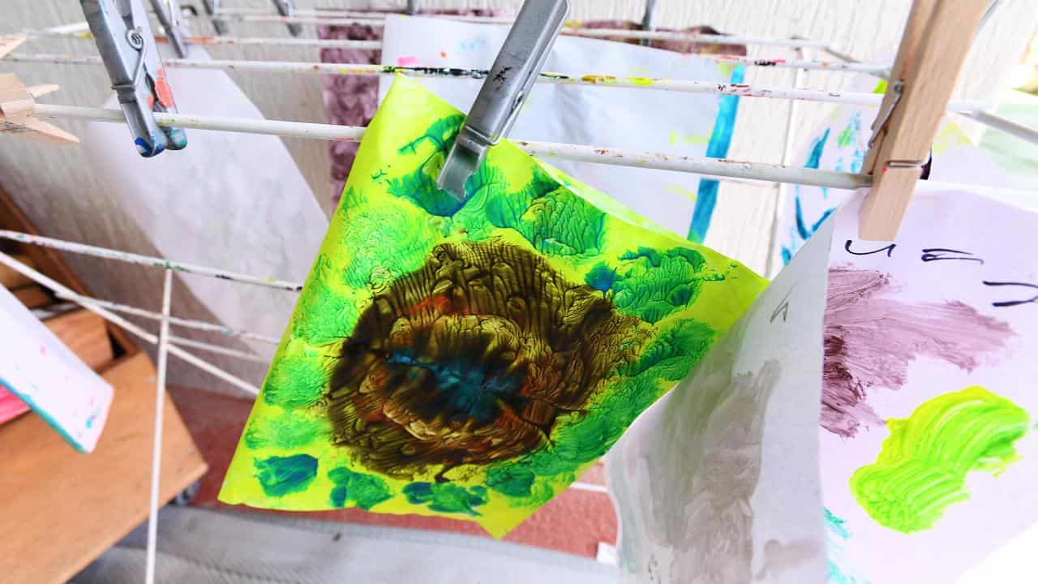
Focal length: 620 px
Tell me the width of the yellow painted paper located at (473, 336) in the real world. Give it in millimeters.
195
What distance is the yellow painted paper located at (473, 336) from the camera at in millimeters?
300
